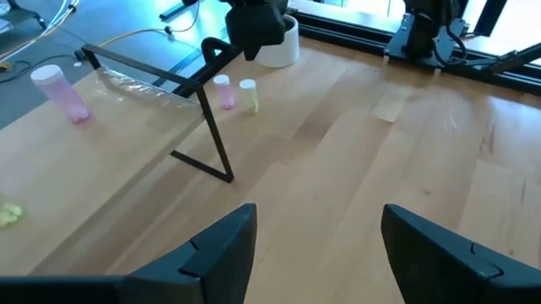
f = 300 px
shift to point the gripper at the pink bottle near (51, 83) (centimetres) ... left: 26, up: 3
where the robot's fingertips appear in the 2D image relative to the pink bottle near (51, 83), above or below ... below
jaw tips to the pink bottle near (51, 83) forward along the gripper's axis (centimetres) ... 22
